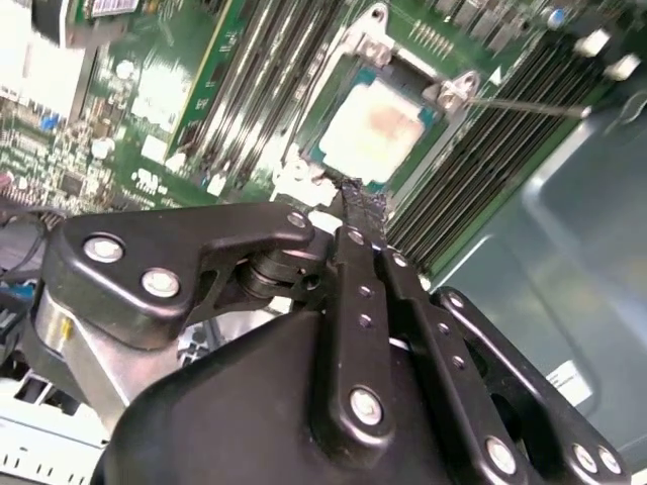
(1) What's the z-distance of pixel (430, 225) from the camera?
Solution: 240 millimeters
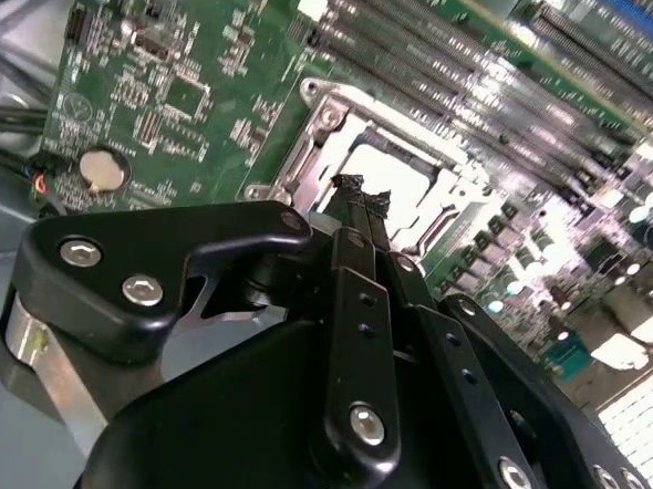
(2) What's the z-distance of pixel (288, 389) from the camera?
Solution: 71 millimeters
